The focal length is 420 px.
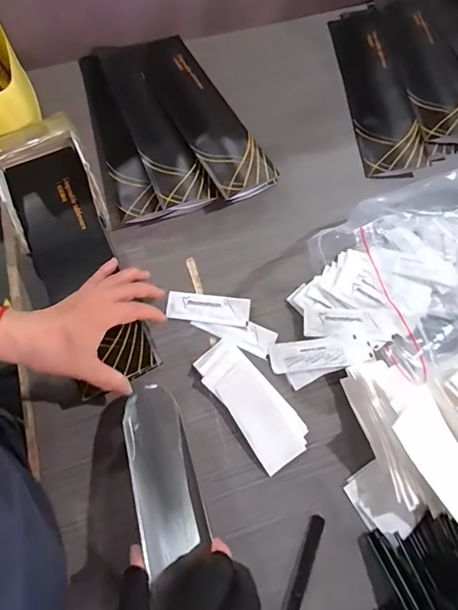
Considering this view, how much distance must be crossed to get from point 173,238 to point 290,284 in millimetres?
149

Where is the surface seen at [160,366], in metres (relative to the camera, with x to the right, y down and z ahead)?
(-0.075, 0.059, 0.469)

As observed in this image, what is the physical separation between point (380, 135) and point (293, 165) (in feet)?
0.399

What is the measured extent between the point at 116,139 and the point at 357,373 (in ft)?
1.288

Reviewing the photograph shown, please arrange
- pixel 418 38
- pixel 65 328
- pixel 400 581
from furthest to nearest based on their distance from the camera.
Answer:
pixel 418 38 > pixel 400 581 > pixel 65 328

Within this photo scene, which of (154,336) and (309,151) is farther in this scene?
(309,151)

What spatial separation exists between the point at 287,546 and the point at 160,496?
0.125m

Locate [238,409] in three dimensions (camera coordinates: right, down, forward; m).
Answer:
(0.007, 0.099, 0.464)

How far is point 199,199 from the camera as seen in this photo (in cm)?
48.3

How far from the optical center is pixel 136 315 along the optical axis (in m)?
0.420

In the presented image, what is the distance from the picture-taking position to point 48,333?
37.6cm

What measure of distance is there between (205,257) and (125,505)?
0.258 m

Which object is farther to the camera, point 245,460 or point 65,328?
point 245,460

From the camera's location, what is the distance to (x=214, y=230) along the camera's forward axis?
510 mm

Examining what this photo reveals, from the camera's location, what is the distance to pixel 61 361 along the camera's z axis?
381 mm

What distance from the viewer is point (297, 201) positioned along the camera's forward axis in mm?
525

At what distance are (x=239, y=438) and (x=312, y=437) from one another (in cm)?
7.4

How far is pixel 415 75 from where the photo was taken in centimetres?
56.6

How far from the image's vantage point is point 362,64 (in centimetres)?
56.6

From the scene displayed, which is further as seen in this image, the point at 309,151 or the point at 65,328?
the point at 309,151

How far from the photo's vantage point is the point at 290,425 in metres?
0.467

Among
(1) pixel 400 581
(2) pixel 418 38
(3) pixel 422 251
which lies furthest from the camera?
(2) pixel 418 38

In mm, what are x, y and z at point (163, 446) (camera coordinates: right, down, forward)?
(-66, 129, 442)
